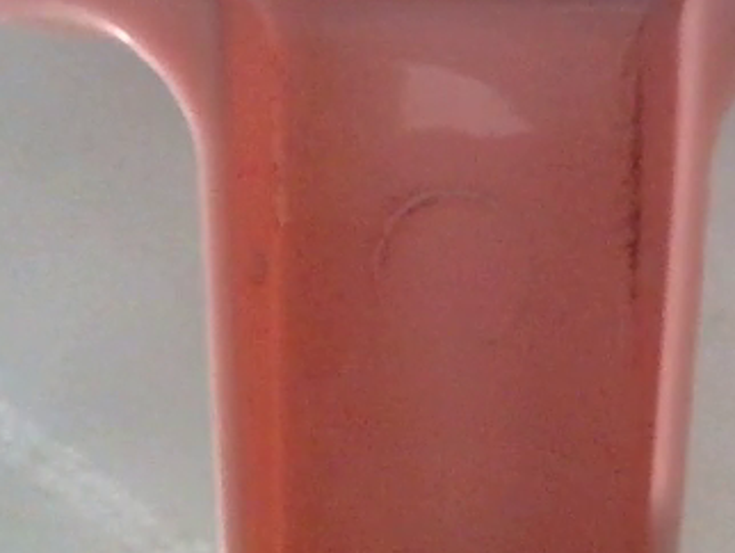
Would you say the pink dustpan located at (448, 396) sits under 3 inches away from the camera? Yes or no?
Yes.

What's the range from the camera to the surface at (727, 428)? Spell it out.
Five inches.

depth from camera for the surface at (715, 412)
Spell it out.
Five inches.

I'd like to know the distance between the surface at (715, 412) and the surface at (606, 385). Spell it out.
Four inches.

